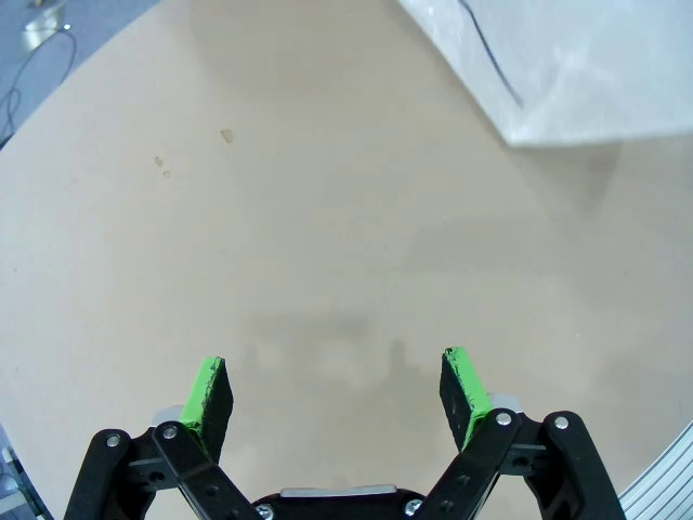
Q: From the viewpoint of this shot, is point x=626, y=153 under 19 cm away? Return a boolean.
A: false
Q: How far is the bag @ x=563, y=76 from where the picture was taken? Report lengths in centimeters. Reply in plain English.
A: The bag @ x=563, y=76 lies at roughly 25.0 cm from the camera.
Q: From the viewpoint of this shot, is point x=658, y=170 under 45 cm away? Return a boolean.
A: true
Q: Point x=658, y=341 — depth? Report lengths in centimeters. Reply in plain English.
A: Point x=658, y=341 is at a depth of 22.6 cm.
